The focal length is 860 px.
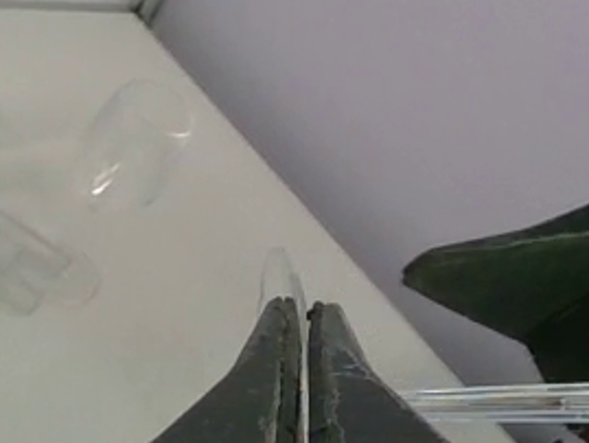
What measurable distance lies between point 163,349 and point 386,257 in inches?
14.00

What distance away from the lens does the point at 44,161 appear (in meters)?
0.768

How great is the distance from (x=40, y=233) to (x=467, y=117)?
1.450ft

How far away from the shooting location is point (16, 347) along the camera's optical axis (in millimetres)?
606

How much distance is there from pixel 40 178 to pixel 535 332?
54.6cm

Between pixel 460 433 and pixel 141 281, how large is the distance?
0.342 m

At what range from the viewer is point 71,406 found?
597mm

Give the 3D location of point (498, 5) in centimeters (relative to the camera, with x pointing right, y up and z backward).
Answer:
(20.3, 21.5, -84.3)

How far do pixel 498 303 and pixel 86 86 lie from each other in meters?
0.687

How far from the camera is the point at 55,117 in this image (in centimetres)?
82.2

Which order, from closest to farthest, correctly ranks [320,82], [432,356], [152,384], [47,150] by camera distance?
[152,384]
[47,150]
[432,356]
[320,82]

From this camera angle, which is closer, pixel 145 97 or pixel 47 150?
pixel 47 150

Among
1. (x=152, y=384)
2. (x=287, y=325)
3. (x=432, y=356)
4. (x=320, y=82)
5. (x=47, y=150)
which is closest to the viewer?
(x=287, y=325)

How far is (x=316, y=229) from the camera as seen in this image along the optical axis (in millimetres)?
935

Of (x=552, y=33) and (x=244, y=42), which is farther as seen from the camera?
(x=244, y=42)

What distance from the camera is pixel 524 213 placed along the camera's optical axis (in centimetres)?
86.2

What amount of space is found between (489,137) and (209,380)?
1.275 ft

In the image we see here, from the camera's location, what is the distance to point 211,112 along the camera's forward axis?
0.991 m

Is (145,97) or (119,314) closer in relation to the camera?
(119,314)

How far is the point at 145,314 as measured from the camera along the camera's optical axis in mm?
700

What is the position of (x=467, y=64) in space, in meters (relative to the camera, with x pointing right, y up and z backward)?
(0.178, 0.161, -0.871)

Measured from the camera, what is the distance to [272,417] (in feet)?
0.309

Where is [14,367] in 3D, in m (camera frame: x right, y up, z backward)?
(-0.193, -0.100, -0.593)
